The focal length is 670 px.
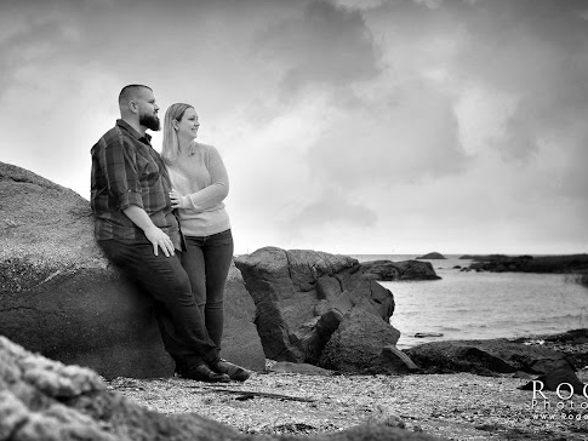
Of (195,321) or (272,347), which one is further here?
(272,347)

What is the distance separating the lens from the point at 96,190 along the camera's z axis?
6.01 m

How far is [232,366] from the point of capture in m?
6.16

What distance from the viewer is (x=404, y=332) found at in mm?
15690

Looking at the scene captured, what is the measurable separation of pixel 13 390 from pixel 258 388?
4.38m

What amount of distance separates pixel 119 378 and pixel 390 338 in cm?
421

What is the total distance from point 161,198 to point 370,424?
446 cm

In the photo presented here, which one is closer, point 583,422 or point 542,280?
point 583,422

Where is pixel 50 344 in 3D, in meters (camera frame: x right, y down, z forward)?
(-2.06, 1.05, 5.69)

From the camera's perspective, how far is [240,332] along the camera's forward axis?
7337 mm

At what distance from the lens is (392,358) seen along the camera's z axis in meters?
8.10

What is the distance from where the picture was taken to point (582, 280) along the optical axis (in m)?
36.7

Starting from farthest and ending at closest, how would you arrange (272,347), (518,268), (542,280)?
(518,268)
(542,280)
(272,347)

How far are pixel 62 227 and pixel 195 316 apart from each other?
145 cm

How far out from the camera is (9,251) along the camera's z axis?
5601mm

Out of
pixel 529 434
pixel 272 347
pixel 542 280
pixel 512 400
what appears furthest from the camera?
pixel 542 280

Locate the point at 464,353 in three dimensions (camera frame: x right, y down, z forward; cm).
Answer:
(222, 172, 864)

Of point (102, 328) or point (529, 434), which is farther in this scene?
point (102, 328)

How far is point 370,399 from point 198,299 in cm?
190

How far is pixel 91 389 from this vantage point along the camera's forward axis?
62.2 inches

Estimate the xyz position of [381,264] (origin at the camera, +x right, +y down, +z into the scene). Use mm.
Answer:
(7172, 3632, 54745)

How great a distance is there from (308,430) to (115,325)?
275cm

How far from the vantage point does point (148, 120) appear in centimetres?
614
